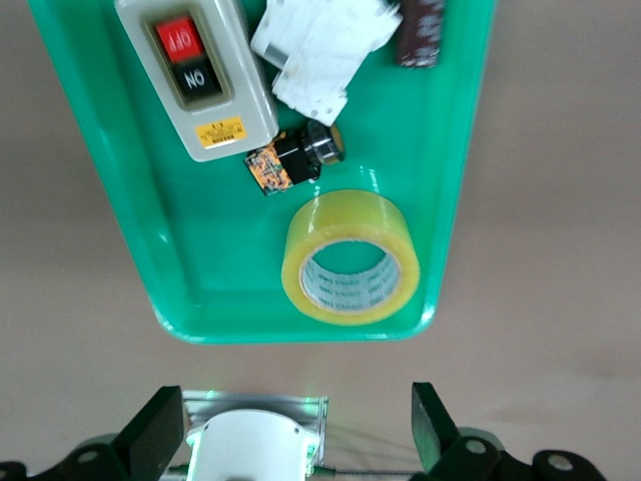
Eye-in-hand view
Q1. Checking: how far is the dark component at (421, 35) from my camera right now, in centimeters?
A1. Maybe 22.8cm.

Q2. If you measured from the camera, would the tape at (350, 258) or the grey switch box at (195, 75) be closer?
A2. The grey switch box, by the look of it.

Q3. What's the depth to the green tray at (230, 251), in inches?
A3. Around 14.1in.

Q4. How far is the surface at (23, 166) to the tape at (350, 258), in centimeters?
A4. 28.1cm

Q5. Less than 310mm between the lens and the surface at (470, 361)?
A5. no

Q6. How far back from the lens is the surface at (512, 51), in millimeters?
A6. It's 255mm away.

